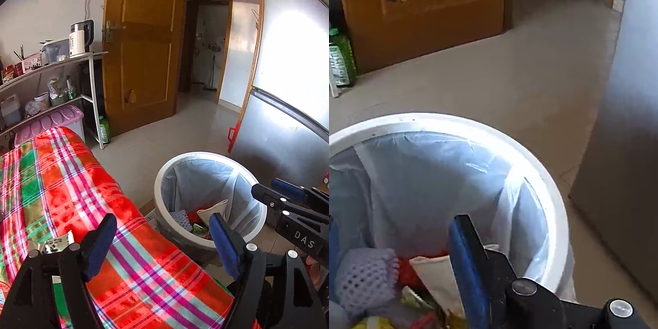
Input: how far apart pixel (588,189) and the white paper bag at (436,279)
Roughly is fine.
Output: Roughly 21 inches
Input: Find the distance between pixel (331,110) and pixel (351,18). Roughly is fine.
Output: Roughly 14 inches
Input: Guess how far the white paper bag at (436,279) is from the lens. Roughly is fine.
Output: Roughly 13 inches
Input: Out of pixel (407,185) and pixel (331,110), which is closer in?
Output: Pixel (407,185)
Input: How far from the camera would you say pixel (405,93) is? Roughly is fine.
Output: Roughly 46 inches
